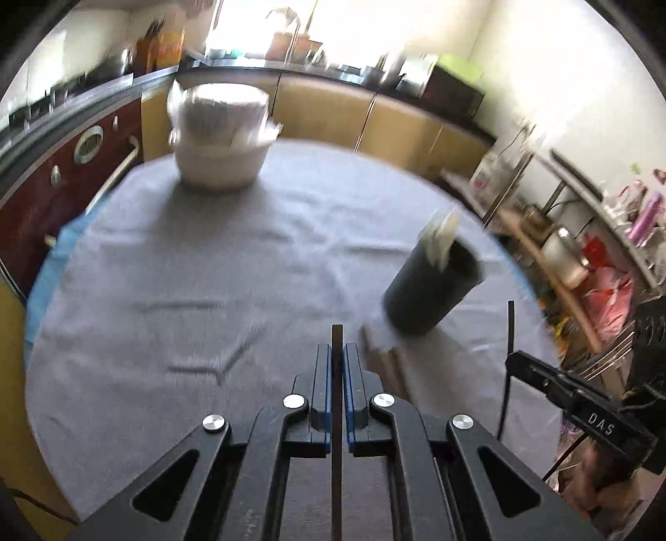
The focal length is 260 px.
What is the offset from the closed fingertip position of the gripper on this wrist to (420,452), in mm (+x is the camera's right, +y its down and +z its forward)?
(22, 7, -79)

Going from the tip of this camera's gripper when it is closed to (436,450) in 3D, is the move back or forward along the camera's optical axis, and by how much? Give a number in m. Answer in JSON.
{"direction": "back", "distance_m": 0.071}

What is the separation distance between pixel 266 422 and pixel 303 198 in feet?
1.334

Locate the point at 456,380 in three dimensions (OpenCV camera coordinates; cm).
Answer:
(15.0, 11.5, 27.1)

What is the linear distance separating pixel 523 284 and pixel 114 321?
28.71 inches

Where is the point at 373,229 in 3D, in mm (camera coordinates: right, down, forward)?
(68, -95, 419)

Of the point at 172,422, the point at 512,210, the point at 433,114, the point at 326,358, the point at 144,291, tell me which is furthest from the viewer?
the point at 433,114

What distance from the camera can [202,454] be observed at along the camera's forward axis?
0.050 metres

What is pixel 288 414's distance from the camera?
6.9cm

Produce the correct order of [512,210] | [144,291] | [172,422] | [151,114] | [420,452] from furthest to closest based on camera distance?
[512,210] > [151,114] > [144,291] > [172,422] > [420,452]

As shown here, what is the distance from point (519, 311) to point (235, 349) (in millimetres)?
487

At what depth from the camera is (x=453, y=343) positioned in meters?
0.306

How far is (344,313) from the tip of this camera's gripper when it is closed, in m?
0.163

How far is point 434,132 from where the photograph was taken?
1.118 metres

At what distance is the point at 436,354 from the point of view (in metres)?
0.289

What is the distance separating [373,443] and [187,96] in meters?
0.469

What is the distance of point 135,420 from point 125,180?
43.7cm

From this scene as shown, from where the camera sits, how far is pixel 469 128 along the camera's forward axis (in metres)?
1.136

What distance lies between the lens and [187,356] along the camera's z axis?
0.688 ft

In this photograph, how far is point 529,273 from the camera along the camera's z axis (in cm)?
92.0

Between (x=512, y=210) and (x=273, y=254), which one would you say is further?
(x=512, y=210)

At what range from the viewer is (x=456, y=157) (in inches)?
49.54

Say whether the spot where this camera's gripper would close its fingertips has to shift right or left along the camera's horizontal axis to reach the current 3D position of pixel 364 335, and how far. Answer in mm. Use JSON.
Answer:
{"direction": "right", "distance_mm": 35}

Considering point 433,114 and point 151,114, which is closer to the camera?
point 151,114

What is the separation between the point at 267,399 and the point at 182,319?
119 millimetres

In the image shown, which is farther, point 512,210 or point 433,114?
point 433,114

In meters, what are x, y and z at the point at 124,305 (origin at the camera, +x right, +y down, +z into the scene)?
(-0.230, 0.022, 0.214)
